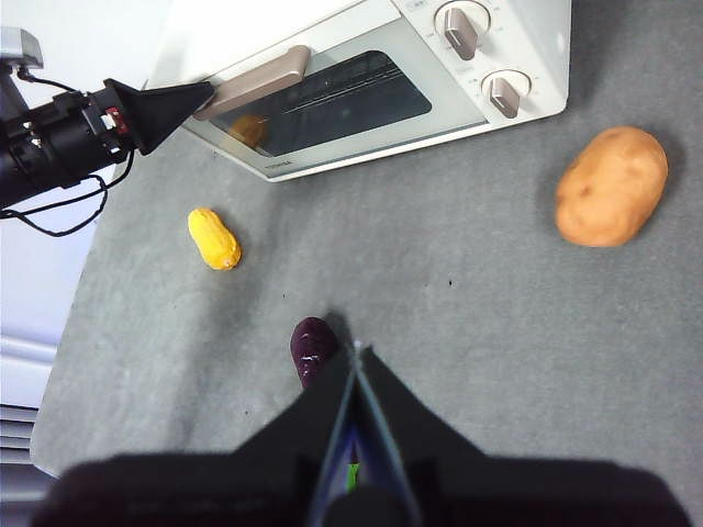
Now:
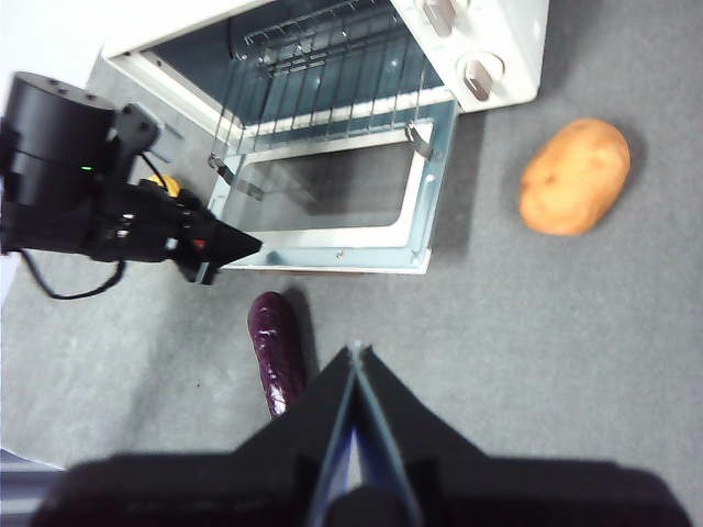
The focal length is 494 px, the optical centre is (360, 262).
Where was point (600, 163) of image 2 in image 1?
[636, 171]
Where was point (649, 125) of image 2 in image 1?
[686, 129]
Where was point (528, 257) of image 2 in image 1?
[569, 271]
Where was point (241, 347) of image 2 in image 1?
[286, 374]
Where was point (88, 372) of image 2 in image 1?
[142, 402]
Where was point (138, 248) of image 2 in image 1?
moved
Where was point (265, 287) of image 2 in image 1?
[306, 313]
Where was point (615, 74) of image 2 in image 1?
[646, 79]
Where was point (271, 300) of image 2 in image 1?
[313, 325]
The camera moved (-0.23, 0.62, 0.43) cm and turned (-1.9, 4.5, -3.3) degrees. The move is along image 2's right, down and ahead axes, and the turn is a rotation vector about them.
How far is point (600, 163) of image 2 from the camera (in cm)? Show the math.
In image 1: (636, 171)
Lens distortion: small
Without the rotation = (636, 171) rotated by (1.9, -4.5, 3.3) degrees = (594, 172)
Parallax in y = 172 - 163 = 9 px, too small to triangulate
Depth ~ 34.1 cm
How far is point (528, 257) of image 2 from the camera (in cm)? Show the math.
In image 1: (569, 271)
Lens distortion: small
Without the rotation = (569, 271) rotated by (1.9, -4.5, 3.3) degrees = (524, 265)
Parallax in y = 265 - 257 = 8 px, too small to triangulate
Depth ~ 39.7 cm
